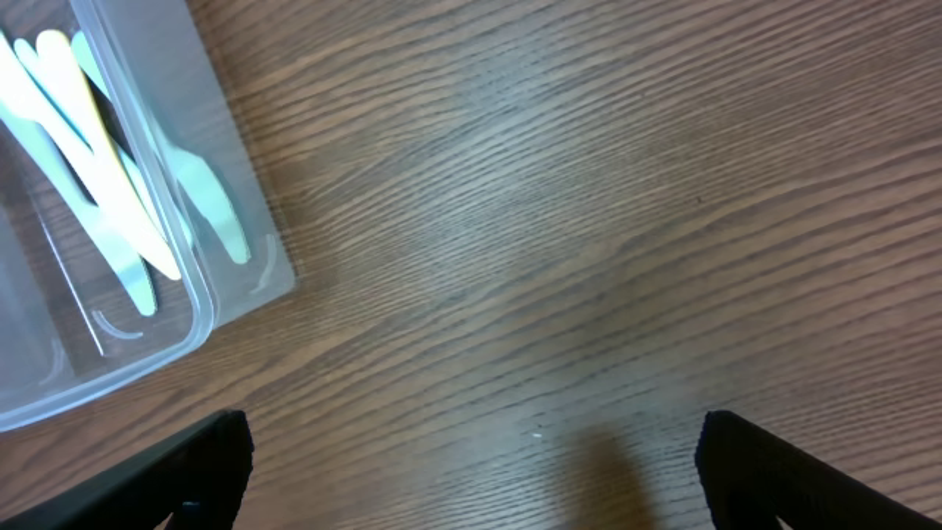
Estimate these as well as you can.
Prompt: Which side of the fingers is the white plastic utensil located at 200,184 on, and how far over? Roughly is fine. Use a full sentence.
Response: I need to move sideways to line up with the white plastic utensil located at 200,184, and the move is 170 mm left.

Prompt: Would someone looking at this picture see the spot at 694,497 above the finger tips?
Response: No.

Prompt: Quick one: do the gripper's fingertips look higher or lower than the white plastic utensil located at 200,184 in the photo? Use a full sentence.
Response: In the photo, the gripper's fingertips appear lower than the white plastic utensil located at 200,184.

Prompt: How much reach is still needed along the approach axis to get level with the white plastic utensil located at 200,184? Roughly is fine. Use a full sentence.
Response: Only counting the approach direction, the white plastic utensil located at 200,184 is forward of the fingertip plane by 221 mm.

